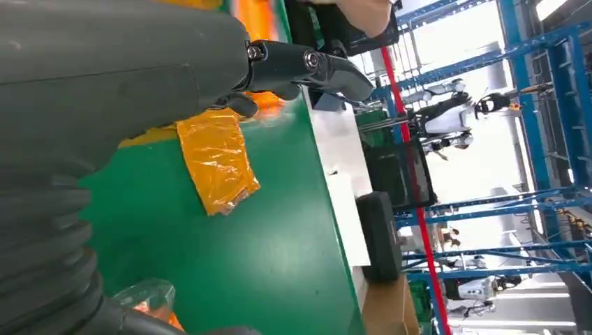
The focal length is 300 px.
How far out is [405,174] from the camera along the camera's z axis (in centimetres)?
202.5

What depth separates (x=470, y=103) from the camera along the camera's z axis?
104.55 inches

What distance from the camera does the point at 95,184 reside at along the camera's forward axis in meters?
0.254

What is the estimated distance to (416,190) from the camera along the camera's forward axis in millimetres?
2015

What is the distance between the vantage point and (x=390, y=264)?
3.030 ft

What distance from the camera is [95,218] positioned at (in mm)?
249
